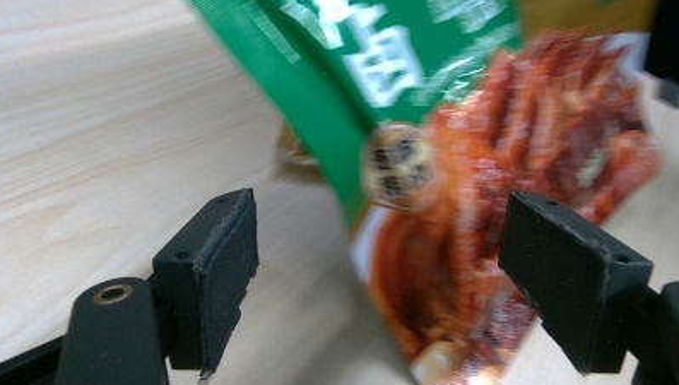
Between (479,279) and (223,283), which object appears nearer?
(223,283)

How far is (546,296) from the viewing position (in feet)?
0.262

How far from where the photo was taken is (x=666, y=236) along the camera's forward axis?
20.2cm

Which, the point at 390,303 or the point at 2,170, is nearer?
the point at 390,303

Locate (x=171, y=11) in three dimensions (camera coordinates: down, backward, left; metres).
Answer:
(-0.110, -0.226, 0.102)

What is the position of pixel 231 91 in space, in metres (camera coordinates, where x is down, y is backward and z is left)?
(-0.053, -0.195, 0.056)

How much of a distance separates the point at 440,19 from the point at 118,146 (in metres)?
0.138

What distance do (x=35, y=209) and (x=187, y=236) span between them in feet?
0.329

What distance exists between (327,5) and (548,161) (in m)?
0.090

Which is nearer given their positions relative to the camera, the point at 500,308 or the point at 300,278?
the point at 500,308

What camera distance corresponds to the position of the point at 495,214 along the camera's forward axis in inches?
3.95

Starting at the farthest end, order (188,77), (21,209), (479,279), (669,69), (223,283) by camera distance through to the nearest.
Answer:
(669,69), (188,77), (21,209), (479,279), (223,283)

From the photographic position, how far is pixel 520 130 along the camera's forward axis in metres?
0.120

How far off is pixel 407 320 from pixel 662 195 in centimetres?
21.1

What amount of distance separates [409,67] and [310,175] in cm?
8.3

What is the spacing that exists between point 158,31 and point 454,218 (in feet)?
0.646

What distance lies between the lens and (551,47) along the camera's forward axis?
0.124 metres

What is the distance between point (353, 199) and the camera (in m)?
0.103

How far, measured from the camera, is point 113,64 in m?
0.188

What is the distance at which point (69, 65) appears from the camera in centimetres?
18.1

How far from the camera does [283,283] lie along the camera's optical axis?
13.9 centimetres

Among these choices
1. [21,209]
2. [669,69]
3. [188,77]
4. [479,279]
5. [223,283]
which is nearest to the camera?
[223,283]

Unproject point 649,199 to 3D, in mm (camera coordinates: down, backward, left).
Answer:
(4, -220, -188)
